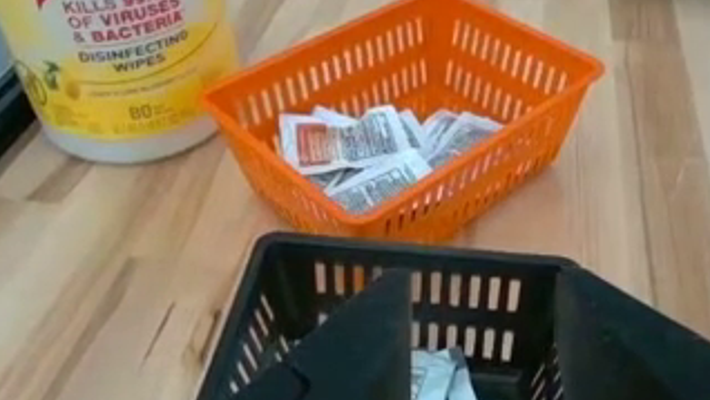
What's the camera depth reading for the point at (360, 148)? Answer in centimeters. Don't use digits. Thirty-six centimetres.
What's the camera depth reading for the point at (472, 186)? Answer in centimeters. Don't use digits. Thirty-one centimetres.
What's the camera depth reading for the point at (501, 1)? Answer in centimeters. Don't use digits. Fifty centimetres.
